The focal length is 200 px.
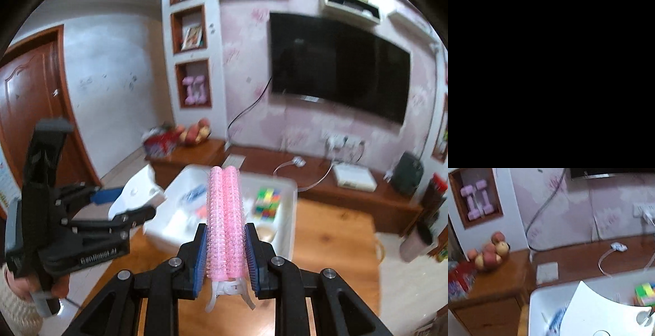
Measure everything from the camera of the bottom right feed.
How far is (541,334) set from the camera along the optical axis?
358mm

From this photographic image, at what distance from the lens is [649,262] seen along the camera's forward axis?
0.978 metres

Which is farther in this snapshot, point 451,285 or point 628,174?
point 628,174

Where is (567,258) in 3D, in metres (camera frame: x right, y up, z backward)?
(0.096, -0.039, -1.188)

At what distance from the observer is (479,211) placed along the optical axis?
1.152 metres

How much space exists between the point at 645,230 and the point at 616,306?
4.268ft

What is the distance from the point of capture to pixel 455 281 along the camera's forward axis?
87.1 cm

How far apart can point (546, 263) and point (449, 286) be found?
1.916 feet

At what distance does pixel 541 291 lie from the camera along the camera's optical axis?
386 millimetres

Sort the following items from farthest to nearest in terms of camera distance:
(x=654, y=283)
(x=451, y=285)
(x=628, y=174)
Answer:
(x=628, y=174) > (x=451, y=285) > (x=654, y=283)

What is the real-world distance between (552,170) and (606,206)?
0.404m

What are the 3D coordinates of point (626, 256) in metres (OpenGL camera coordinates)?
(0.424, -0.016, -1.068)

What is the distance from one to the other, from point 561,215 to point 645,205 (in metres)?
0.543

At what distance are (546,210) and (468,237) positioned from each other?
20.18 inches

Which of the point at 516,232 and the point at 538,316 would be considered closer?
the point at 538,316

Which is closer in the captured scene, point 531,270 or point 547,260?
point 531,270

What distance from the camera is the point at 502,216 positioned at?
1119mm

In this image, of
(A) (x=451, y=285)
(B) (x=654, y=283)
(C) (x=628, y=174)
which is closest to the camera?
(B) (x=654, y=283)

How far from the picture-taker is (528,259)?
1095 millimetres

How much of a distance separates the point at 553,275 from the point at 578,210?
1.435 feet

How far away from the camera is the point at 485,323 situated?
985 millimetres

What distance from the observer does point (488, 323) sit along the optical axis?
98.5 centimetres

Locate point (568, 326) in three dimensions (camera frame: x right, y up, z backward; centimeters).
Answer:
(0.8, -4.1, -10.3)
